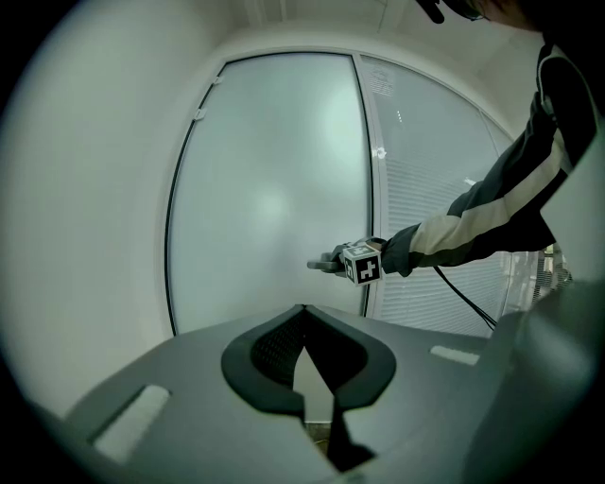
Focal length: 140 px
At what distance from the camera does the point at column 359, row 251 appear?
Approximately 301 mm.
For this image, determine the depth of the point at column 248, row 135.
Approximately 505 mm.
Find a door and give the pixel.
column 275, row 188
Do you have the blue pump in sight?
No.
